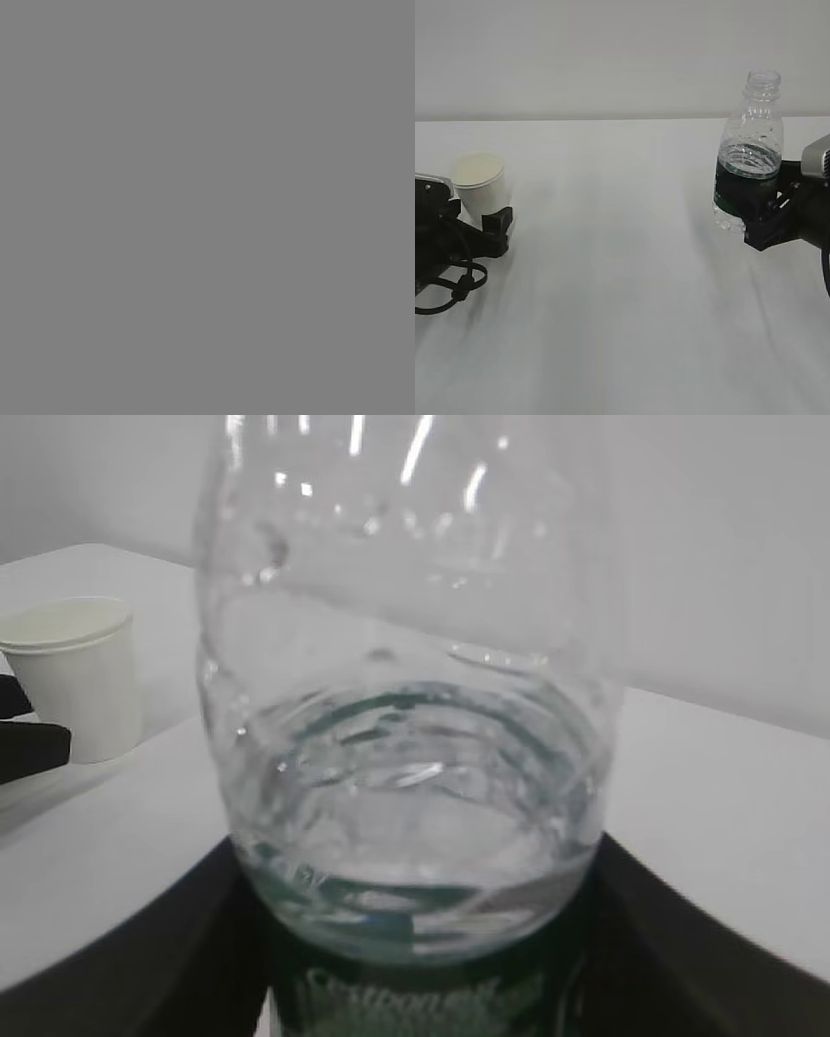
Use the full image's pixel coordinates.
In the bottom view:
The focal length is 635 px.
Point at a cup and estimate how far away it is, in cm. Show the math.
Position in the image: (72, 681)
Endpoints: (63, 600), (79, 762)
Apparent size = √((79 − 63)² + (762 − 600)²) = 163 px
True size ≈ 10.2 cm
Distance = focal length × true size ÷ apparent size = 635 × 10.2 ÷ 163 = 39.7 cm
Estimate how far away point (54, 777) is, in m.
0.395
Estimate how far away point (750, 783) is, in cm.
37.9
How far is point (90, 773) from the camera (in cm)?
39.8
